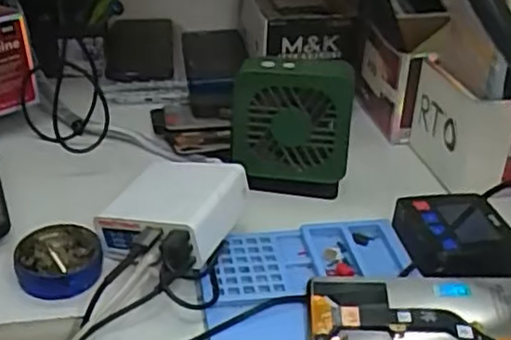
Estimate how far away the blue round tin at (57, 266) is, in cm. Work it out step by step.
Endpoints: (13, 260), (103, 260)
Actual span ≈ 6.5 cm
Apparent span = 103 - 13 = 90 px
Focal length ≈ 670 px
Distance = focal length × actual span / apparent span = 670 × 6.5 / 90 = 48.4 cm
